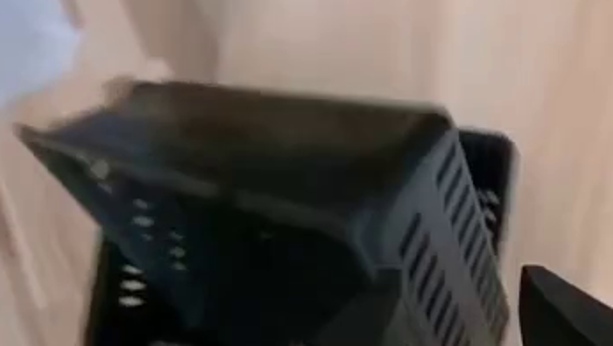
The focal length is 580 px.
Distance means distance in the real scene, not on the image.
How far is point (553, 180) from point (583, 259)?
0.127ft

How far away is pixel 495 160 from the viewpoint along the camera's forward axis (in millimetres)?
192

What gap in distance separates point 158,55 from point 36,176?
0.107m

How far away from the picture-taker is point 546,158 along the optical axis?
0.249m

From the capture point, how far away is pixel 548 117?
9.84 inches

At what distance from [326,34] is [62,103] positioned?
0.607 ft

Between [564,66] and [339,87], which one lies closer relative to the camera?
[564,66]

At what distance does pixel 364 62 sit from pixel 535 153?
0.093m

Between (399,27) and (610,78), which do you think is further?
(399,27)

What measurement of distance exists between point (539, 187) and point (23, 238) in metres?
0.309

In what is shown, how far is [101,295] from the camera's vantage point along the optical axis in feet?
0.807

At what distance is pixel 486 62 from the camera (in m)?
0.261

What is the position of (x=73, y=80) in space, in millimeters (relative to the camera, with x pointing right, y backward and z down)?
(-138, -382, -55)

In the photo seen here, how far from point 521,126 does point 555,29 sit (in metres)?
0.048

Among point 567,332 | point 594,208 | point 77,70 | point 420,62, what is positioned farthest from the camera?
point 77,70

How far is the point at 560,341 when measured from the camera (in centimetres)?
7.7

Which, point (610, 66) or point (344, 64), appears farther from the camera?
point (344, 64)

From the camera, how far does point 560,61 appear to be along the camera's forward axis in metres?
0.250

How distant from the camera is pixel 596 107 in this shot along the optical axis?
243 millimetres

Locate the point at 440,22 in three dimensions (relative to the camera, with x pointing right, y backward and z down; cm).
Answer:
(6.4, -26.9, -7.2)

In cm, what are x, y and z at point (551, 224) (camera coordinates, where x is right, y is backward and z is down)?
(11.1, -24.7, 2.3)

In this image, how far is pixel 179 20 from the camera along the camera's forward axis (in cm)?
36.2

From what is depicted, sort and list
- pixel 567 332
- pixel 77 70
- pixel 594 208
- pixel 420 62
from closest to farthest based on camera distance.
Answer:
1. pixel 567 332
2. pixel 594 208
3. pixel 420 62
4. pixel 77 70
